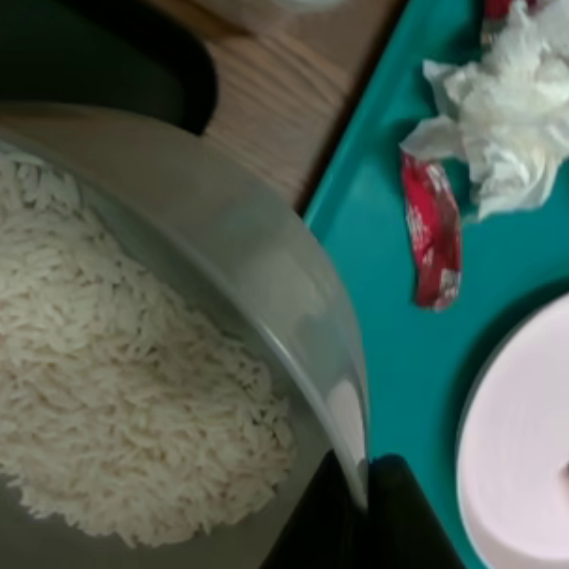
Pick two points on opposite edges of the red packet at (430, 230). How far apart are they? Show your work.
True size ≈ 2.4 cm
Opposite edges: (409, 233), (458, 228)
Size in pixels = sqrt((458 - 409)^2 + (233 - 228)^2) = 49 px
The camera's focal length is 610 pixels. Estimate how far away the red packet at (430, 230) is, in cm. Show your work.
Depth = focal length * true size / size in pixels = 610 * 2.4 / 49 = 29.9 cm
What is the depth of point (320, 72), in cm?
28.4
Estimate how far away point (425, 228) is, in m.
0.300
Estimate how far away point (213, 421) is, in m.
0.129
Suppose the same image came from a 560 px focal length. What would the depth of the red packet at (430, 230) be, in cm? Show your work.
Depth = focal length * true size / size in pixels = 560 * 2.4 / 49 = 27.4 cm
